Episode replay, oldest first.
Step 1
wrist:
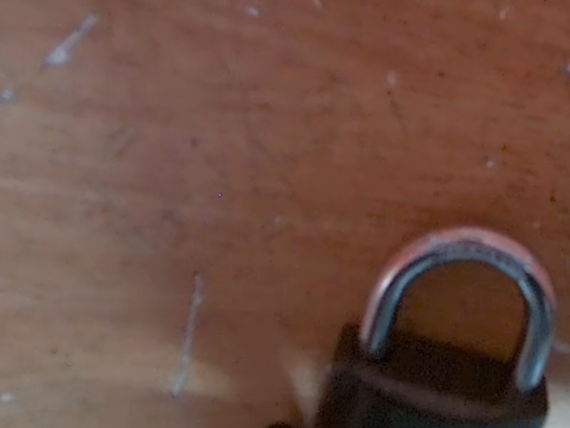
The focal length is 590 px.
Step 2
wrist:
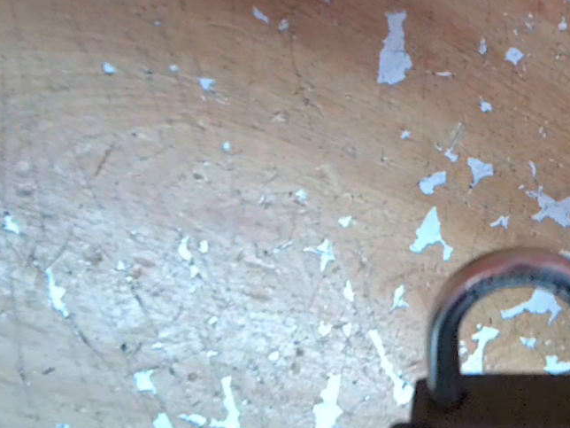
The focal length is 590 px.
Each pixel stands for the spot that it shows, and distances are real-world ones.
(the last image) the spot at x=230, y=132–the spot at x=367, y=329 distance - 70 mm
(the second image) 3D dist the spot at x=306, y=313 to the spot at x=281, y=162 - 44 mm
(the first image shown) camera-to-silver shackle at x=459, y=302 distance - 91 mm
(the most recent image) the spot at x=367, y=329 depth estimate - 195 mm
